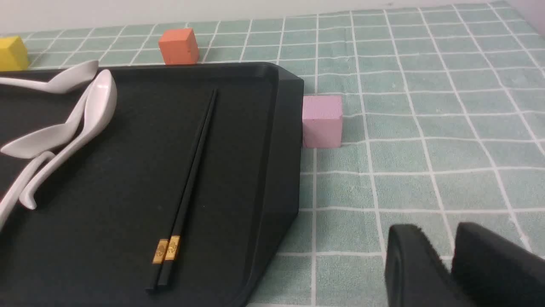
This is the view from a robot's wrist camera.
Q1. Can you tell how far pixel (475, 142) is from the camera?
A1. Pixel (475, 142) appears at a camera distance of 338 mm.

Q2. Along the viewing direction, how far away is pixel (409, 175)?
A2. The z-distance from the camera to pixel (409, 175) is 317 mm.

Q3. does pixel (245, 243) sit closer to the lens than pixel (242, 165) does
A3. Yes.

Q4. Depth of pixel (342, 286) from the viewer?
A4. From the viewpoint of this photo, pixel (342, 286) is 252 mm away.

